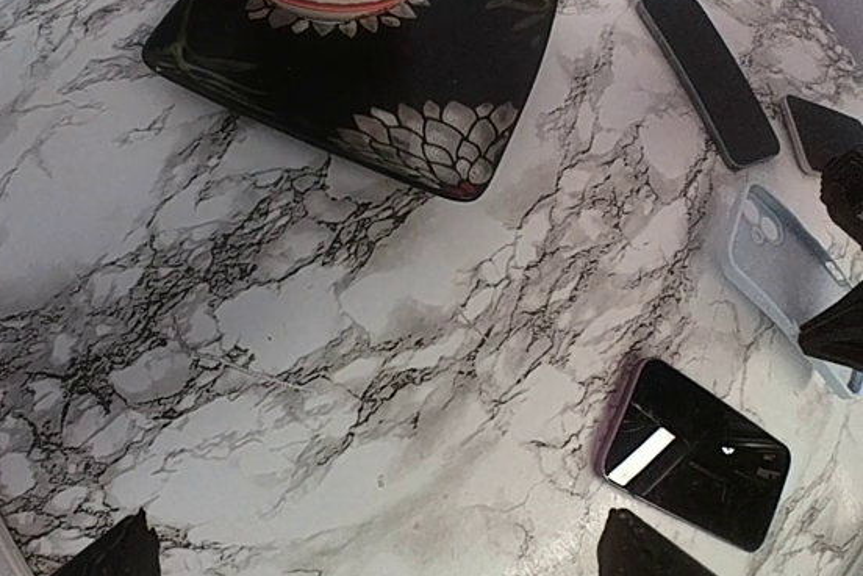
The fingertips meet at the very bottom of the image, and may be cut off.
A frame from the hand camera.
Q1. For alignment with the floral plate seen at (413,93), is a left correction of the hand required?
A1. No

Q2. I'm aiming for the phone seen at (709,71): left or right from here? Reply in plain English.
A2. With respect to the fingers, the phone seen at (709,71) is located on the right.

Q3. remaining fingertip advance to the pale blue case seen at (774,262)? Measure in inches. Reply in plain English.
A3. Depth-wise, along the approach, the pale blue case seen at (774,262) lies in front of the fingers by 7.7 inches.

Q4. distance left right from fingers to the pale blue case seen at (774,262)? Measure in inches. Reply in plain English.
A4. The TCP must translate sideways to align with the pale blue case seen at (774,262), by 10.4 inches right.

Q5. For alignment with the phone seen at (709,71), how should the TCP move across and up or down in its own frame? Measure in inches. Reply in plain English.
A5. The in-plane displacement from the gripper axis to the phone seen at (709,71) amounts to 9.6 inches right and 3.7 inches up.

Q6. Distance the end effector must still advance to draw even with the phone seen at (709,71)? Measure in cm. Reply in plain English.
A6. The gripper's remaining advance to be level with the phone seen at (709,71) is 28.4 centimeters.

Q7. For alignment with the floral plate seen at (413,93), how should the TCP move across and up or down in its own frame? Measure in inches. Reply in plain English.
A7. The in-plane displacement from the gripper axis to the floral plate seen at (413,93) amounts to 0.8 inches right and 2.5 inches up.

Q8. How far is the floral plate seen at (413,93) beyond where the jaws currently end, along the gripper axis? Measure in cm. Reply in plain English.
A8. Measured along the approach axis, the fingertips are short of the floral plate seen at (413,93) by 22.2 centimeters.

